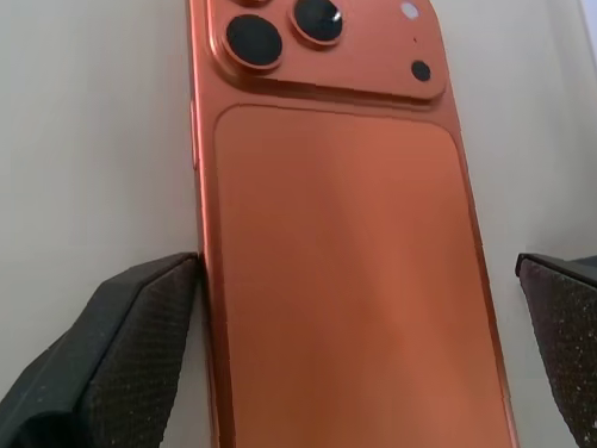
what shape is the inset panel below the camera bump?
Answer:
It's a rectangle with rounded corners.
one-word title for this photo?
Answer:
Phone
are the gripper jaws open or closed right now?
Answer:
They're open, with one on either side of the frame.
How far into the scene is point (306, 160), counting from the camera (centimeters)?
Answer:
Point (306, 160) sits about 10.5 cm away.
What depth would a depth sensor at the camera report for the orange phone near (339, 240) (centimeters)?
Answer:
That's 10.4 cm.
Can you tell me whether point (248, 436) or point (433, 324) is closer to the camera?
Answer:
Point (248, 436) sits closer.
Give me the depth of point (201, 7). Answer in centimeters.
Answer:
I'd say 10.5 cm.
